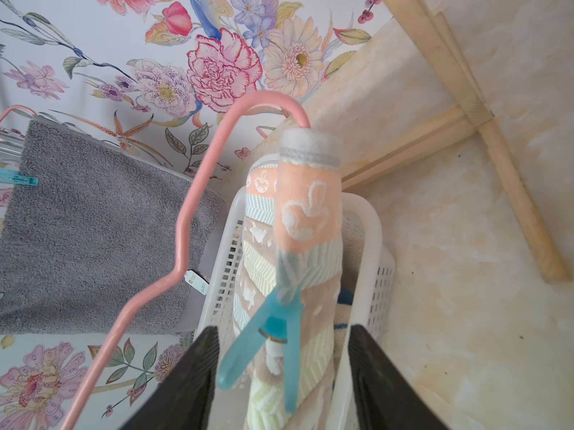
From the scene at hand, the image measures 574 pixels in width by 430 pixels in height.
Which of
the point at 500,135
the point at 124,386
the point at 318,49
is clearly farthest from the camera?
the point at 124,386

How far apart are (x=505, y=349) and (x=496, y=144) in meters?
0.150

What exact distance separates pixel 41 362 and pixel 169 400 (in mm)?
702

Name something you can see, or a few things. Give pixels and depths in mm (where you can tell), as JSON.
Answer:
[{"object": "pink hanger", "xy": [185, 230]}, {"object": "grey towel", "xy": [95, 242], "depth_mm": 443}, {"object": "teal clothespin", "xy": [274, 323]}, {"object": "striped towel", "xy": [306, 208], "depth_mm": 108}, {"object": "white basket", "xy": [373, 227], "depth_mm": 180}]

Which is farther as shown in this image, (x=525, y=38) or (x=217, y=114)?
(x=217, y=114)

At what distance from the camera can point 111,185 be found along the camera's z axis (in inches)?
15.87

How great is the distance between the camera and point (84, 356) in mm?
551

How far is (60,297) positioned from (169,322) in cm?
20.8

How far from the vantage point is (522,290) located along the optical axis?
18.8 cm

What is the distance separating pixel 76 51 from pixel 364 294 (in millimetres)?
524

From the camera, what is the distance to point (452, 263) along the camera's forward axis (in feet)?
0.744

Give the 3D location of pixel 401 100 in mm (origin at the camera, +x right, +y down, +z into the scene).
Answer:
(145, -135, 302)

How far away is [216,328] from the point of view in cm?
9.5

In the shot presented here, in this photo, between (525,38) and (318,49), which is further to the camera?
(318,49)

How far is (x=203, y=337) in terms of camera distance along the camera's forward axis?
0.086 metres

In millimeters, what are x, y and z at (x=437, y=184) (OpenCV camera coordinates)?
(155, -30, 251)

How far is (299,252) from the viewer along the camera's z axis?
0.110 m

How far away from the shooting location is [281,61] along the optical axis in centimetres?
39.0
